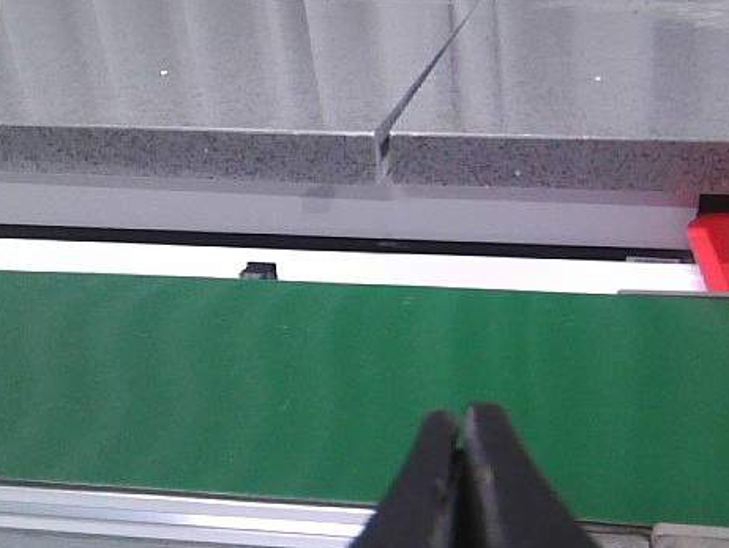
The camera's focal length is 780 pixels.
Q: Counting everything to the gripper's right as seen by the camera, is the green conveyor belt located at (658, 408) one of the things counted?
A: Yes.
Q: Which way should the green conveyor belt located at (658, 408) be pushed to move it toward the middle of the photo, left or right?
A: Left.
